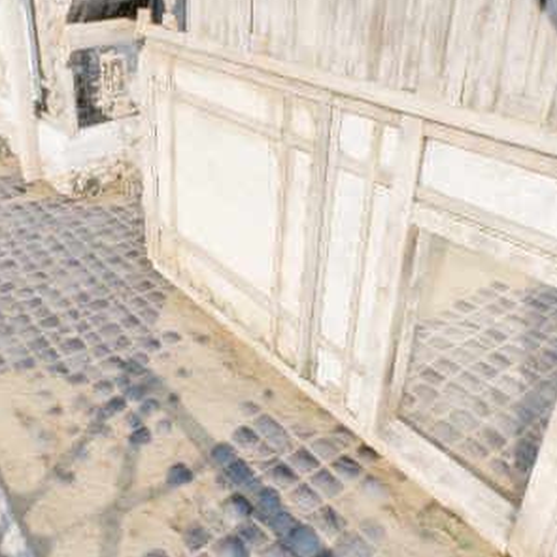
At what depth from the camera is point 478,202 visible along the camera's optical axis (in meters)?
4.09

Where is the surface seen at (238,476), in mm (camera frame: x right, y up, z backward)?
(-380, -1597, -5273)

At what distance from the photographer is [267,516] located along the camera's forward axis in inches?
197

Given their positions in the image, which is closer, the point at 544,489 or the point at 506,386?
the point at 544,489

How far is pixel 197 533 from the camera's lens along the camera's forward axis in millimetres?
4816

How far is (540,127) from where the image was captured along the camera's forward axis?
3.49m

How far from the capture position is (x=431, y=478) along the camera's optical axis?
17.4ft

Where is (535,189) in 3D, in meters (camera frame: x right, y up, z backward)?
(1.46, 0.55, -3.79)

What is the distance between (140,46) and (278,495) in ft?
15.4

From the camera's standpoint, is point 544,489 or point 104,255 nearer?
point 544,489

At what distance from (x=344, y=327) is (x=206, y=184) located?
2.08 m

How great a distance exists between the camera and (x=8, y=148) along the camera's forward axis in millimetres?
10802

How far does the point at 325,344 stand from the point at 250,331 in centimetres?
110

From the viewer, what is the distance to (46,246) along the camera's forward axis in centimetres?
799

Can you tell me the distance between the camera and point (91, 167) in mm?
9417

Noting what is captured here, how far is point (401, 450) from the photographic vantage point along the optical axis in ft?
18.1

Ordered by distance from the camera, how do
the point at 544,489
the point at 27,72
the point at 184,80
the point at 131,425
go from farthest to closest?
the point at 27,72 → the point at 184,80 → the point at 131,425 → the point at 544,489

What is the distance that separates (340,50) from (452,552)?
3.72 meters

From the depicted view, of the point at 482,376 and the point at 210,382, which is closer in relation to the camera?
the point at 210,382

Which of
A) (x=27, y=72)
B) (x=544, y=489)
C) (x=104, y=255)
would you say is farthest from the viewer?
(x=27, y=72)

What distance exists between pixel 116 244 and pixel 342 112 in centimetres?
458

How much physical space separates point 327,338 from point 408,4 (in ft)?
9.80

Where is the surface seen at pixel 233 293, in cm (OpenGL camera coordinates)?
(-53, -13, -663)
